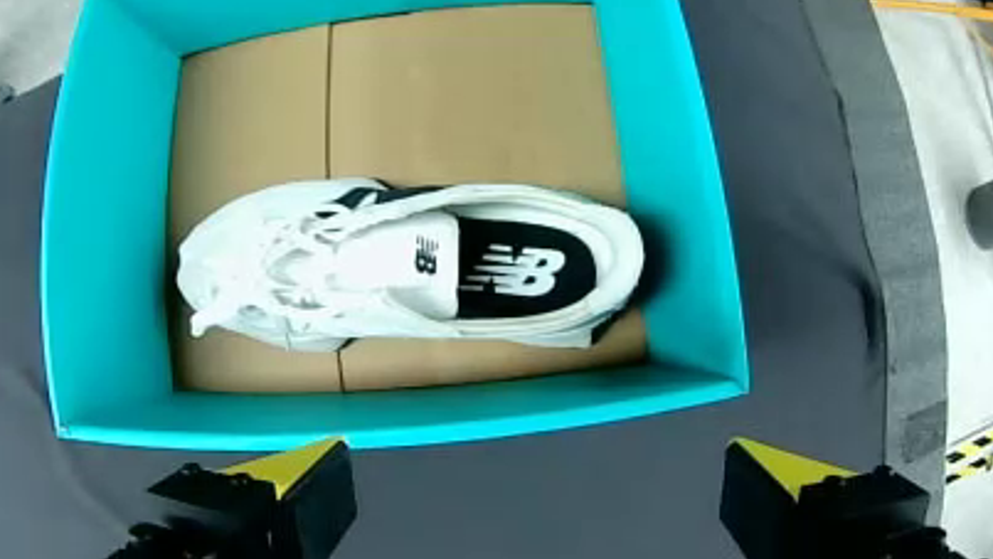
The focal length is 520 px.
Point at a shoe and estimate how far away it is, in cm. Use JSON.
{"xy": [301, 267], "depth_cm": 25.5}
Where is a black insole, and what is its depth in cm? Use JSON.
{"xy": [521, 269], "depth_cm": 30.2}
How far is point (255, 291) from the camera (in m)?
0.241
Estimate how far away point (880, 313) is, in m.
0.376
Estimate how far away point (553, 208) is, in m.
0.268
